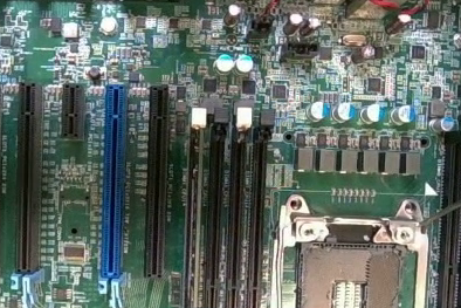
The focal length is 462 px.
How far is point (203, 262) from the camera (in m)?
0.222
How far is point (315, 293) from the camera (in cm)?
22.4
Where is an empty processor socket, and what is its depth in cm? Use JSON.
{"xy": [349, 299], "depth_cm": 22.5}
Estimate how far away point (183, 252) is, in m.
0.225
